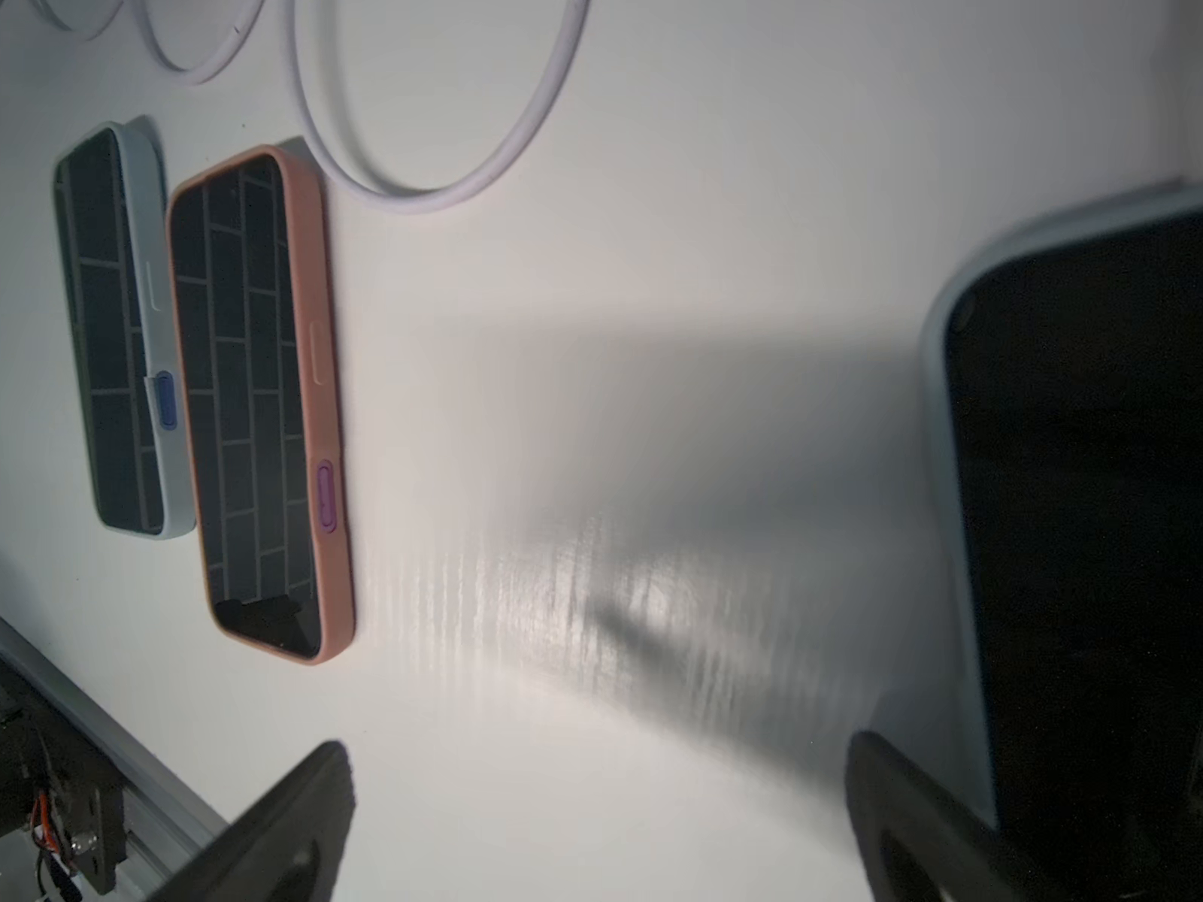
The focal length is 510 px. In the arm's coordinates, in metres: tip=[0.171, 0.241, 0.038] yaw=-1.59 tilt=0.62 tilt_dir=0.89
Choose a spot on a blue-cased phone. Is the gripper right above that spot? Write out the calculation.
Blue-cased phone: at (1105, 506)
Spot straight below the gripper: (644, 687)
Error right in the image ≈ 0.073 m
Error up in the image ≈ 0.047 m
Image right, in the arm's axes = (cos(yaw), sin(yaw)) = (cos(-1.59), sin(-1.59)) = (-0.019, -1.000)
Image up, in the arm's axes = (-sin(yaw), cos(yaw)) = (1.000, -0.019)
Move = error right × image right + error up × image up = 0.073 × (-0.019, -1.000) + 0.047 × (1.000, -0.019) = (0.046, -0.074) m
Target = tip + move = (0.171, 0.241) + (0.046, -0.074) = (0.217, 0.167) m
Length of the move = √(0.046² + (-0.074)²) = 0.087 m
Lined up (within 0.02 m)? 0.087 ≥ 0.02, so no
